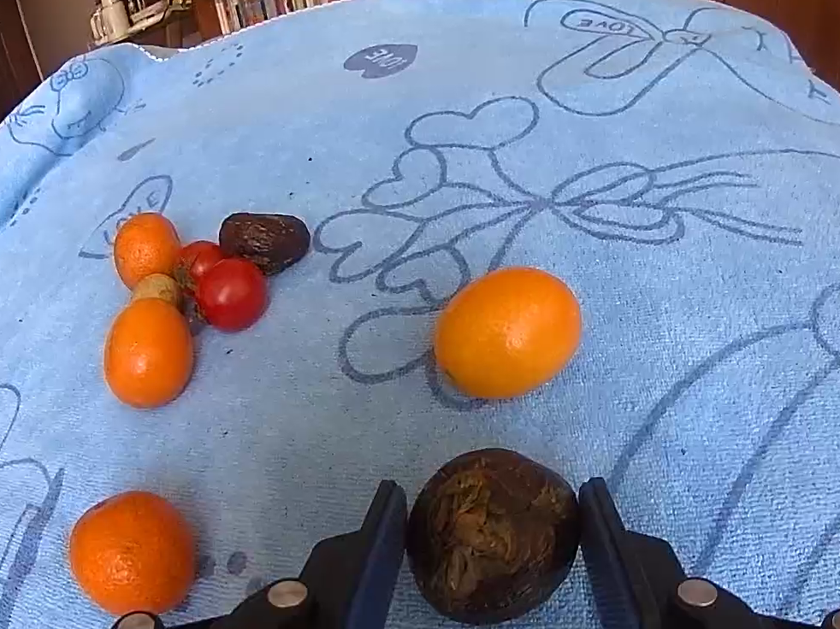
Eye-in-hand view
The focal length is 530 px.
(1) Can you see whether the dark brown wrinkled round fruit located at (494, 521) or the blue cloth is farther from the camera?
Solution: The blue cloth
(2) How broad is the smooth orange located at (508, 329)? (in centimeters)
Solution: 4.2 centimetres
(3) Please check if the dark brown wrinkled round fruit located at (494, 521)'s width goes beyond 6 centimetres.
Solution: No
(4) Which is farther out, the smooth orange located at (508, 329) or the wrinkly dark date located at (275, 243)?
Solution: The wrinkly dark date
